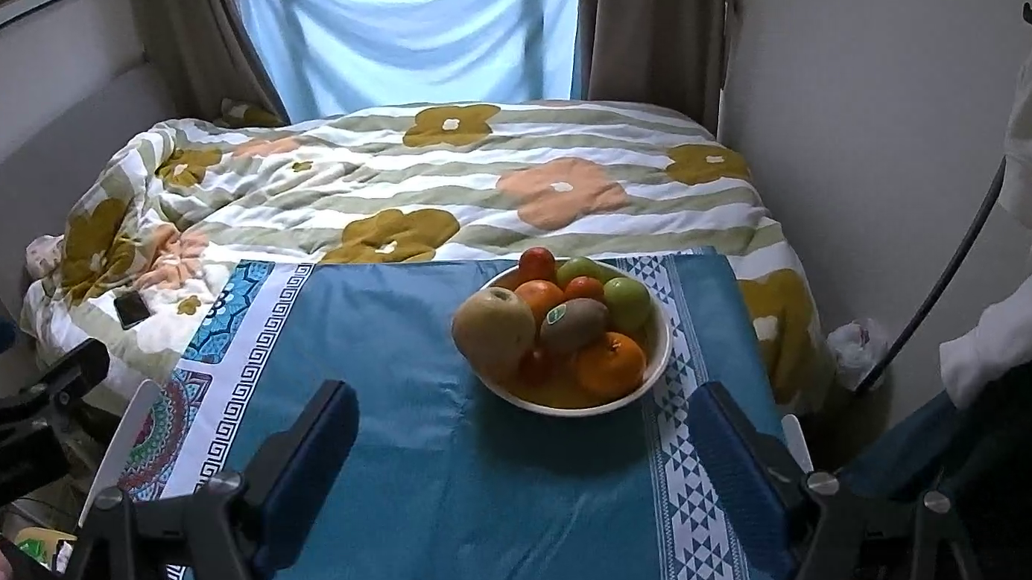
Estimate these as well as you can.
the orange near x=611, y=366 width across - 6.0 cm.
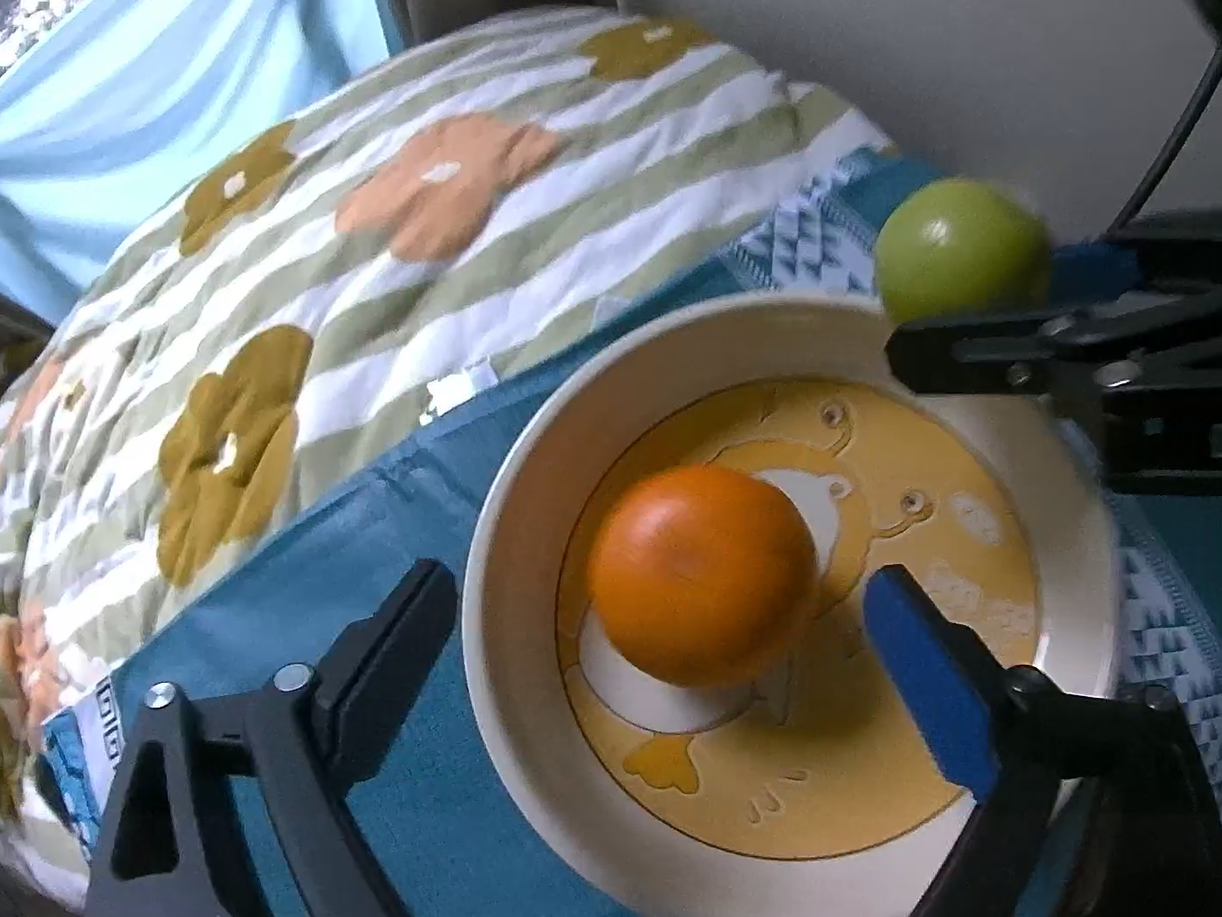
the small mandarin near x=702, y=564 width across - 5.6 cm.
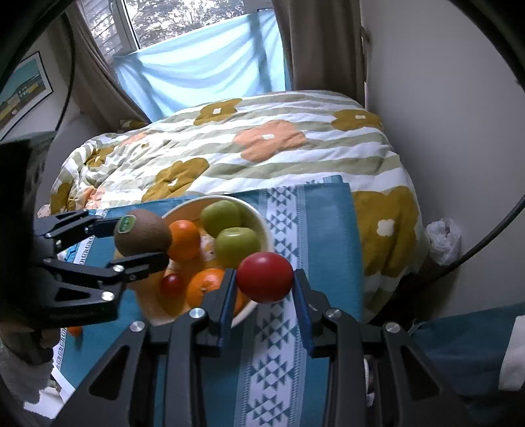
the small red round fruit near x=265, y=275 width across - 3.2 cm.
